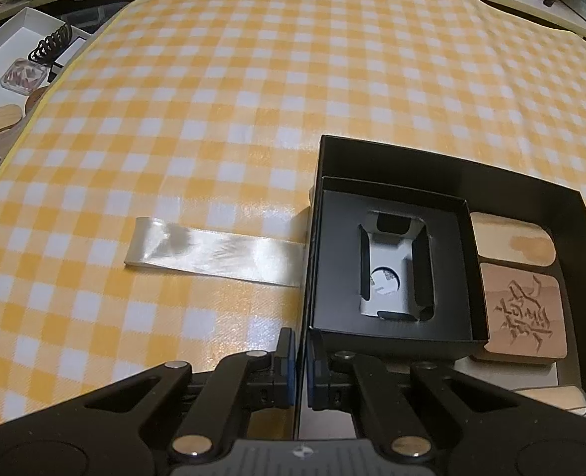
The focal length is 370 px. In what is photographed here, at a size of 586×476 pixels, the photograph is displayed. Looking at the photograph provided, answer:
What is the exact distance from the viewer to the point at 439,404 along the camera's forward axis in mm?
67

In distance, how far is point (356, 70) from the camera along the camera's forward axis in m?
0.348

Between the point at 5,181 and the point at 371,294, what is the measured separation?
0.316 metres

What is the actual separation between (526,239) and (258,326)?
0.205 metres

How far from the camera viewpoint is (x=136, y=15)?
40.3 centimetres

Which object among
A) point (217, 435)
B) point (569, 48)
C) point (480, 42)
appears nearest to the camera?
point (217, 435)

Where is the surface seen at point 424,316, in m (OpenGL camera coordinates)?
(0.076, -0.045, -0.202)

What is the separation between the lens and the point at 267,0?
0.419m

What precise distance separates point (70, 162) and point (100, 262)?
106 millimetres

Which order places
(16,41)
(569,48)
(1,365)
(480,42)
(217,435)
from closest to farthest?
1. (217,435)
2. (1,365)
3. (480,42)
4. (569,48)
5. (16,41)

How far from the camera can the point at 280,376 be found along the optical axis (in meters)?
0.103

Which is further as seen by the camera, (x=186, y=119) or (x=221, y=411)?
(x=186, y=119)

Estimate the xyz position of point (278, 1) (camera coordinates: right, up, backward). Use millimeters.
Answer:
(-20, 312, -418)

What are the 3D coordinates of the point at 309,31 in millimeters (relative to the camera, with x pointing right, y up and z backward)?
(17, 239, -382)

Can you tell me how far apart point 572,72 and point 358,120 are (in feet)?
1.349

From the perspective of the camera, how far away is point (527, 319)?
21.0cm

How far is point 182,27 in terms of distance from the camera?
14.98 inches

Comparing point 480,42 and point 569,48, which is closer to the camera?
point 480,42

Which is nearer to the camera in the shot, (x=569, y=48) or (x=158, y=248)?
(x=158, y=248)

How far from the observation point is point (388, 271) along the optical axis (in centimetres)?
22.7

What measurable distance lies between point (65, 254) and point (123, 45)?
272 millimetres

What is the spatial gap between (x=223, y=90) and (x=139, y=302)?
8.12 inches

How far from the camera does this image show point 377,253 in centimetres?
23.1
